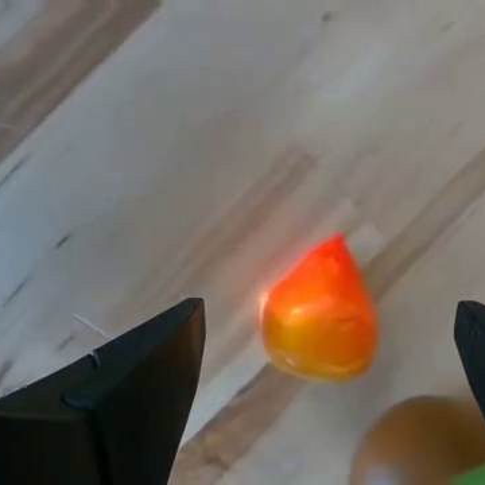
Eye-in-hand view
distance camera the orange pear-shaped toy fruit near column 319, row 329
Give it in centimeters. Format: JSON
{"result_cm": 10.1}
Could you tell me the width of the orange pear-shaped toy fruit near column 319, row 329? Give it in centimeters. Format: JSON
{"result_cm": 2.9}
